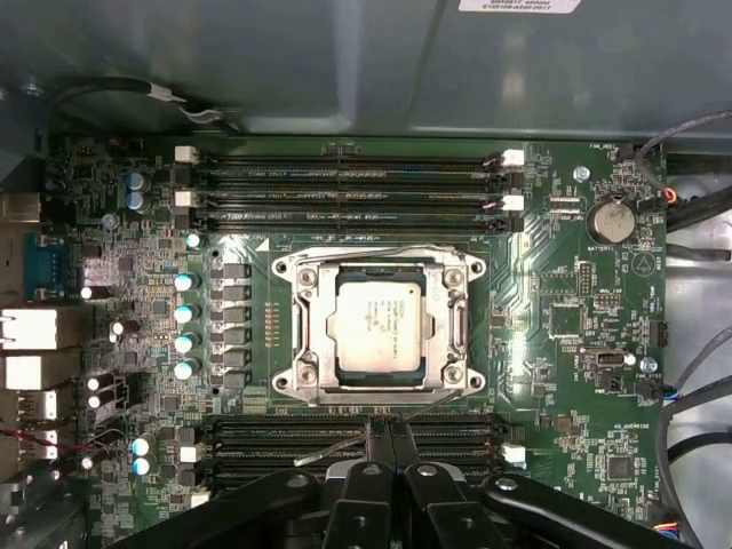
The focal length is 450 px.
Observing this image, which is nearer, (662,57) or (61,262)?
(662,57)

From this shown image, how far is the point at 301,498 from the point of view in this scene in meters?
0.101

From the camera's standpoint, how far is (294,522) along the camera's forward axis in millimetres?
101

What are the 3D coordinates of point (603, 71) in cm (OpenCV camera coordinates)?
(8.1, -7.1, 15.1)

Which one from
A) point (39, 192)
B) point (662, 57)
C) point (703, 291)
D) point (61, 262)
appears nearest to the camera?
point (662, 57)

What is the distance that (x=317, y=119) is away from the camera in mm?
206

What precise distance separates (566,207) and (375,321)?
110 mm

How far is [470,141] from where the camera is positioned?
22.0 centimetres

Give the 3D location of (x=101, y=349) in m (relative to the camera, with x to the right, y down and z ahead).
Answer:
(-0.127, 0.032, 0.218)

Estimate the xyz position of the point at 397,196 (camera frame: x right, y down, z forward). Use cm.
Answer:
(1.6, -4.2, 22.0)

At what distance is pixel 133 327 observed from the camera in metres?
0.214

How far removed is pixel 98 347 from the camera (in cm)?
21.8

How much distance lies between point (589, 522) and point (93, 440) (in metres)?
0.203

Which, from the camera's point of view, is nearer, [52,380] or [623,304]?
[52,380]

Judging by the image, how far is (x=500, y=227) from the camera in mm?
208

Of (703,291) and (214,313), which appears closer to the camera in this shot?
(214,313)

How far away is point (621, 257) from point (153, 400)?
0.793ft

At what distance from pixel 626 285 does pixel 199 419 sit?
0.221 meters

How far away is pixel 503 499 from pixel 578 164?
17.9 cm

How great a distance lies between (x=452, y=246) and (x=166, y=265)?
0.138m

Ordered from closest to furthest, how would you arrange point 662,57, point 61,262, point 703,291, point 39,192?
1. point 662,57
2. point 39,192
3. point 61,262
4. point 703,291

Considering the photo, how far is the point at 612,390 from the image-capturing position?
0.710 feet

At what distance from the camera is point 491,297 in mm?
223
